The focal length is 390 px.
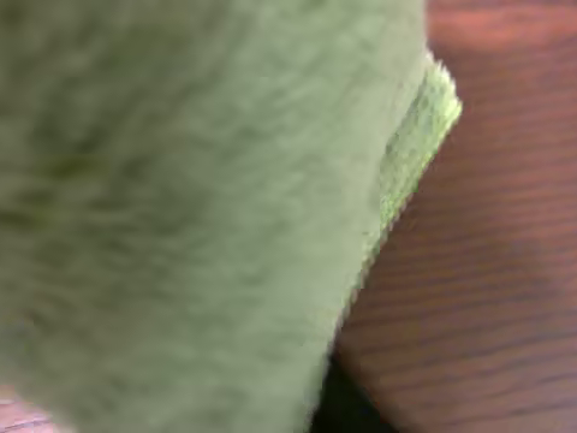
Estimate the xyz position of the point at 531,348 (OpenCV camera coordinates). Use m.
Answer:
(0.063, 0.034, 0.106)

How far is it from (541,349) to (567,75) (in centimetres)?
8.6

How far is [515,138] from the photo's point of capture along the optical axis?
0.400ft

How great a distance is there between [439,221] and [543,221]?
0.100 ft

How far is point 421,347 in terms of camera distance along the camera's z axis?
4.07 inches

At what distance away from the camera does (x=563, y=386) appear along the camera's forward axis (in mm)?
104

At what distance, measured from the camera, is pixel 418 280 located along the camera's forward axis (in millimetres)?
108

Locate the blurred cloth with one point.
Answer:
(146, 181)

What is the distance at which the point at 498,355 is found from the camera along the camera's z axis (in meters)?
0.10

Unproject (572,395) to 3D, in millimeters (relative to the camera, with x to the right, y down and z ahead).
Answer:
(72, 46, 104)

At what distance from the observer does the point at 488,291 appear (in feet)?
0.36

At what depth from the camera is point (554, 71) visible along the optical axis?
0.13 meters

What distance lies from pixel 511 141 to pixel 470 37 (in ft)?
0.12

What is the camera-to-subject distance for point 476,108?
0.12 m

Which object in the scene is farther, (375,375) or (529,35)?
(529,35)

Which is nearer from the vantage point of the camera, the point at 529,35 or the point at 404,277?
the point at 404,277

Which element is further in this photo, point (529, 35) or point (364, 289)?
point (529, 35)
